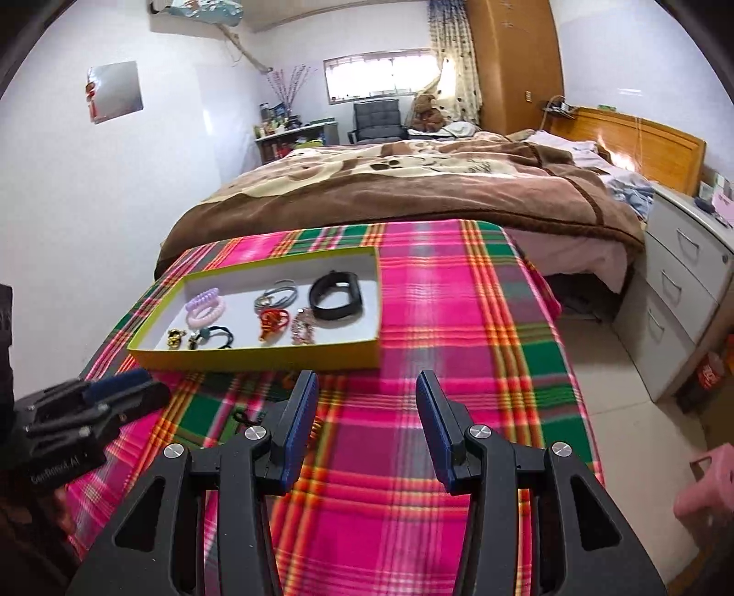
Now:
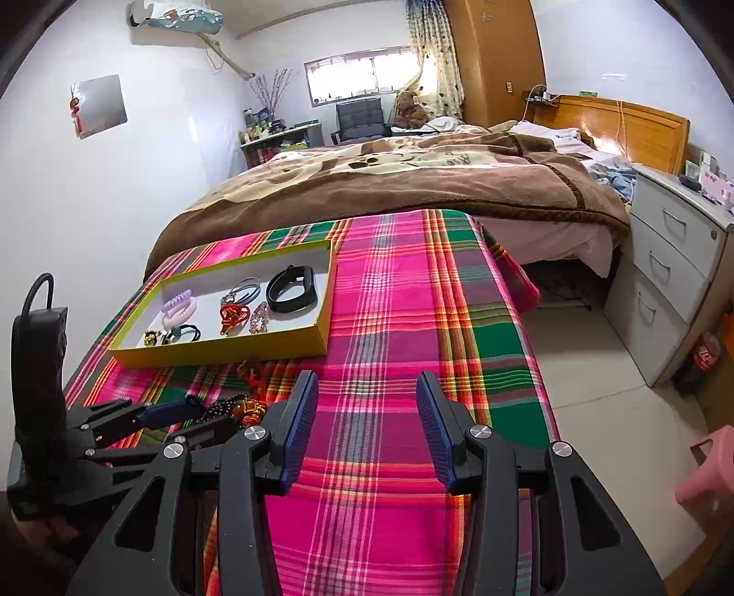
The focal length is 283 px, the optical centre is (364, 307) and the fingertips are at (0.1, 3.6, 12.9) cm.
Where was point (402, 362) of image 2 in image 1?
[459, 378]
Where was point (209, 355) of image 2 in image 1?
[248, 362]
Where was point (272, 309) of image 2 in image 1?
[316, 315]
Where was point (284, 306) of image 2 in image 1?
[329, 313]
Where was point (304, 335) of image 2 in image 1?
[361, 348]
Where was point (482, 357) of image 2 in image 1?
[532, 375]
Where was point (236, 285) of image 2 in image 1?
[269, 287]
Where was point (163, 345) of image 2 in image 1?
[196, 350]
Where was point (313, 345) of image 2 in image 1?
[364, 357]
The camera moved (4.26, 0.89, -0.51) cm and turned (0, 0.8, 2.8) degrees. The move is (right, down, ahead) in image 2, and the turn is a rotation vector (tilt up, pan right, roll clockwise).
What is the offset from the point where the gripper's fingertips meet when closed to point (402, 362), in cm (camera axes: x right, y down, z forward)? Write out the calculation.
Same point in image 1: (459, 378)
Lens distortion: too large to triangulate
Depth by eye ≈ 20.7 cm
Right of the camera = (x - centre x) × depth / focal length = (402 - 364) × 20.7 / 283 = 2.8 cm
Down from the camera = (y - centre y) × depth / focal length = (362 - 307) × 20.7 / 283 = 4.0 cm
From the fingertips = (right, down, depth) - fingertips = (2.8, 4.0, 20.7) - (0.1, 3.6, 12.9) = (2.7, 0.4, 7.8) cm
If I closed now, would that point be between the fingertips? no
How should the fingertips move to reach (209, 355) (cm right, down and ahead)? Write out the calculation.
Same point in image 1: (248, 362)
Lens distortion: too large to triangulate
Depth by eye ≈ 22.5 cm
Right of the camera ≈ -14.0 cm
Down from the camera ≈ 4.3 cm
From the fingertips = (right, down, depth) - fingertips = (-14.0, 4.3, 22.5) - (0.1, 3.6, 12.9) = (-14.1, 0.7, 9.6) cm
If I closed now, would that point be between the fingertips? no
